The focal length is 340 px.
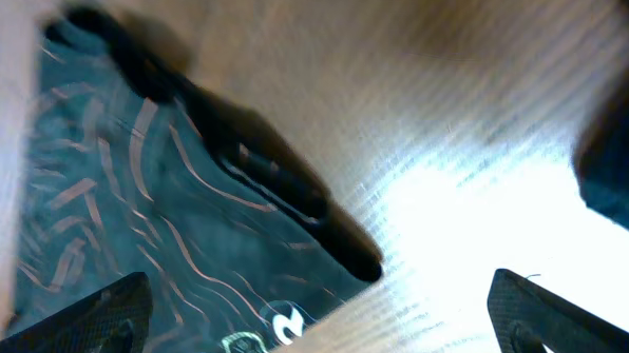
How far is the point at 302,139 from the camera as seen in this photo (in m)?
0.145

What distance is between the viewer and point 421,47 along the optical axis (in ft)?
0.379

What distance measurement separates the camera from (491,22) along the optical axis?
10.6cm

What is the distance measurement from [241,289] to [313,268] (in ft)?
0.180

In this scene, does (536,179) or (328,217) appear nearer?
(536,179)

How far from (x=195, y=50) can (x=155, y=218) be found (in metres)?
0.098

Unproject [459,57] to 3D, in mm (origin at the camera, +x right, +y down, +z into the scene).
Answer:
(48, -40, 113)

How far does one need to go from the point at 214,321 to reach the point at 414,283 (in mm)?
133

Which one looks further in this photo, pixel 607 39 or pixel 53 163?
pixel 53 163

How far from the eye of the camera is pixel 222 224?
0.173m

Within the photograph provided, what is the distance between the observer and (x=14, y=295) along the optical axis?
0.298 meters

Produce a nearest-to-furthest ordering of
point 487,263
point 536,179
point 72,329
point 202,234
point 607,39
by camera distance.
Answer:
point 72,329 < point 607,39 < point 536,179 < point 487,263 < point 202,234

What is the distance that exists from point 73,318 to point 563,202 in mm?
150

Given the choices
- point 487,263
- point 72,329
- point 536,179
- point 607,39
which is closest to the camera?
point 72,329

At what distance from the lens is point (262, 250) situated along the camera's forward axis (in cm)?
17.3

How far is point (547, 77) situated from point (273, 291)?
0.512 ft

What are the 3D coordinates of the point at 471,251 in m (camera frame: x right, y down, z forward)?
(0.066, 0.032, 0.143)

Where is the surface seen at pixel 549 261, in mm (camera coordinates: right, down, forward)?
(93, 34, 134)

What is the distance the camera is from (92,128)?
17.9 centimetres

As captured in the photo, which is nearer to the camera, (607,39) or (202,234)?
(607,39)

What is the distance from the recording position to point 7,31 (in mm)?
170

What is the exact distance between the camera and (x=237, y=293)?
0.199 meters
